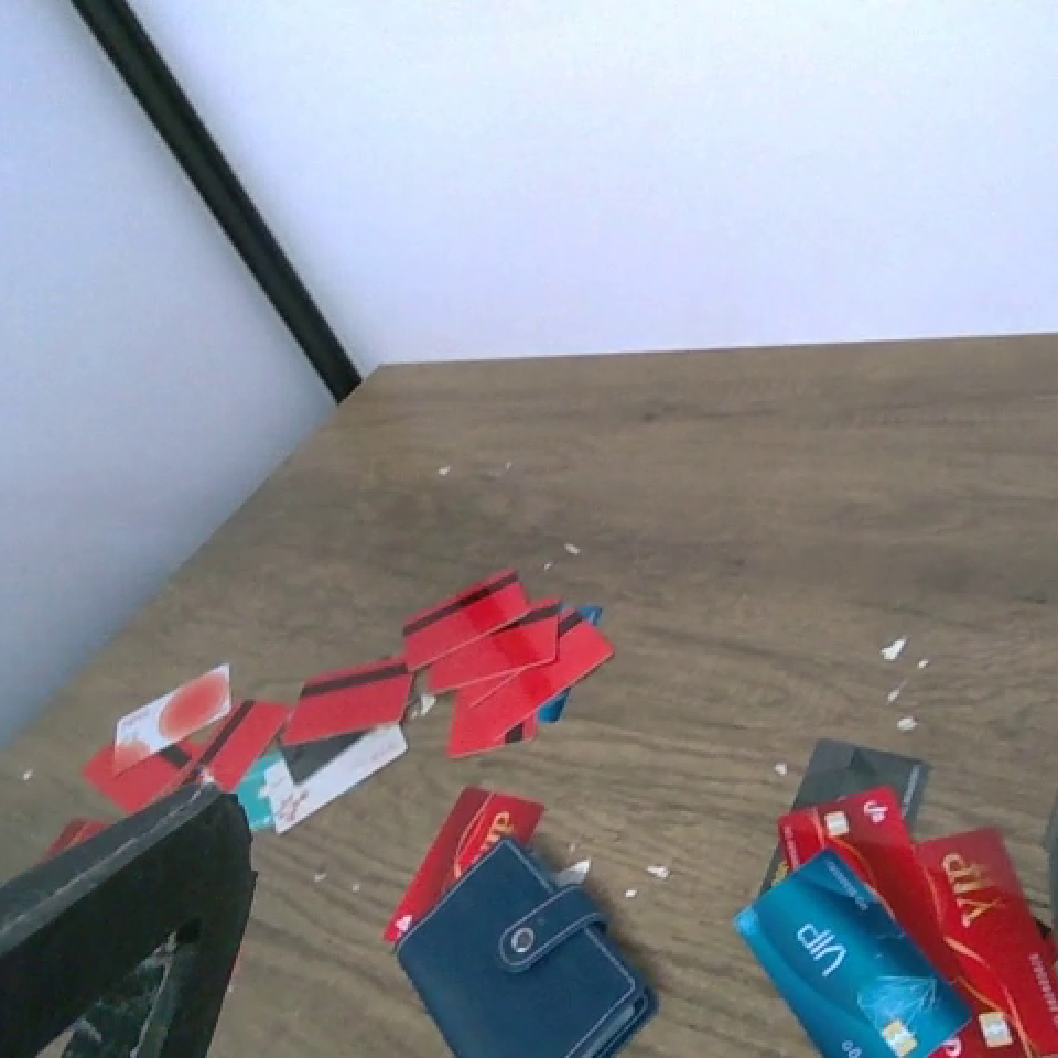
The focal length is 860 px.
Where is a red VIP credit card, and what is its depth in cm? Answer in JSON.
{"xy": [497, 600], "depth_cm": 57.1}
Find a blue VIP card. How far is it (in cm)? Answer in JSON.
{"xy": [860, 986], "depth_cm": 33.0}
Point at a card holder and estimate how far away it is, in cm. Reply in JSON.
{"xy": [516, 970], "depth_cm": 36.1}
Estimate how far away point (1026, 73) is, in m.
0.487
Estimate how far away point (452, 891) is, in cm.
40.0
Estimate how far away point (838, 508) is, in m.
0.532
